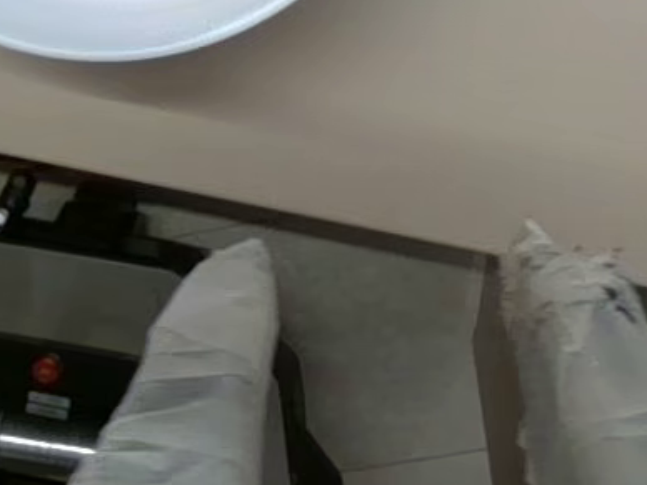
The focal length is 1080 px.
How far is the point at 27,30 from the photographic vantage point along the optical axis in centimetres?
17.4

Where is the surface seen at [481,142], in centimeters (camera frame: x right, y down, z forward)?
(3.4, -2.2, 24.1)

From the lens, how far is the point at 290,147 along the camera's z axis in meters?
0.24

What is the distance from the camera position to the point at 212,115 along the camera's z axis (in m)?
0.24

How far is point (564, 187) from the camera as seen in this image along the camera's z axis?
0.24m

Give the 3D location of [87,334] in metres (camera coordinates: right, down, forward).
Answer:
(-0.226, 0.088, 1.019)

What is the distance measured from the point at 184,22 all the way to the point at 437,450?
3.909 ft

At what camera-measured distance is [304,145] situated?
0.24 m

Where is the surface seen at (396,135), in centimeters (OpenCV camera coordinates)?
(1.5, -2.3, 24.1)

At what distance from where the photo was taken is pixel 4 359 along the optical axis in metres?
1.03

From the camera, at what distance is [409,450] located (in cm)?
132.7

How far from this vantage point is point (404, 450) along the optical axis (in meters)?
1.33

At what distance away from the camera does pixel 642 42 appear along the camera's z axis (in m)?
0.23
